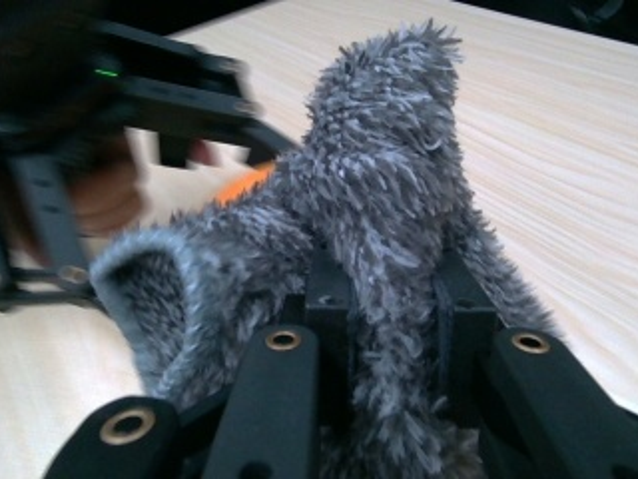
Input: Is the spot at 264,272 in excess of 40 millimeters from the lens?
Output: Yes.
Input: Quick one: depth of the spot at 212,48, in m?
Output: 0.510 meters.
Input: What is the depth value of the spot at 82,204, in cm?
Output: 18.9 centimeters.
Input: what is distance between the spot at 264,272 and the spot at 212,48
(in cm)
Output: 49.0 centimeters.
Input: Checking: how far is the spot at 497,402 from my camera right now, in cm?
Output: 6.3 centimeters.
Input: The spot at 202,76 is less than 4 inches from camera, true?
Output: No.
